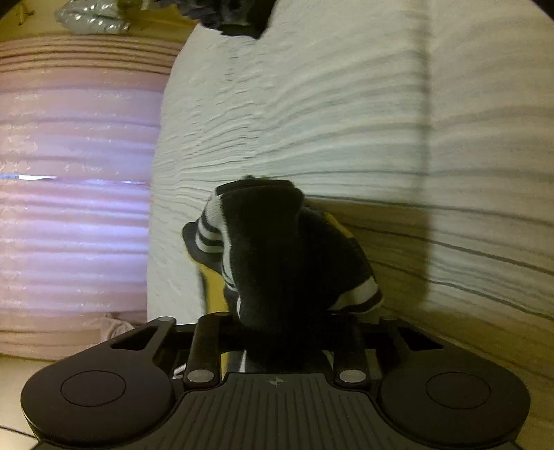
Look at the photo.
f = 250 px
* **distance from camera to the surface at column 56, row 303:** 1158 millimeters.
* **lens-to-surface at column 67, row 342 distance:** 1202 millimeters.
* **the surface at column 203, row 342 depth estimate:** 75 millimeters.
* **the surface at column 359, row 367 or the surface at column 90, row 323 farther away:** The surface at column 90, row 323.
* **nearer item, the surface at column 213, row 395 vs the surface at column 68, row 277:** The surface at column 213, row 395.
